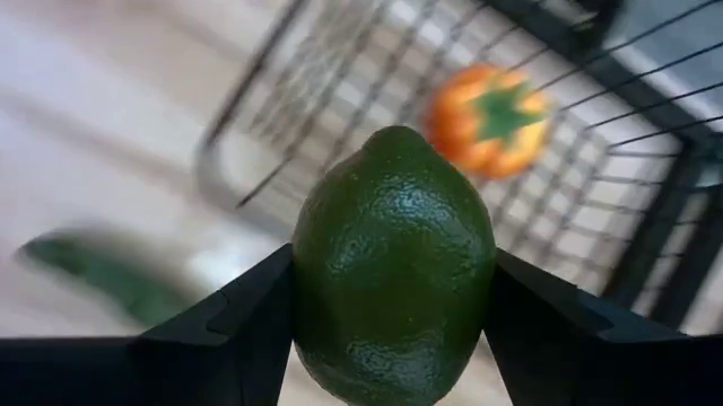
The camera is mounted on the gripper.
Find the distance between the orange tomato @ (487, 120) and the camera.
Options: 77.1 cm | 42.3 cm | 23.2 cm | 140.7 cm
23.2 cm
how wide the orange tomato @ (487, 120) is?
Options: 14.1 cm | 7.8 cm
7.8 cm
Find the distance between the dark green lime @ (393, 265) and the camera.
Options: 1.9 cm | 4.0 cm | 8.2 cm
8.2 cm
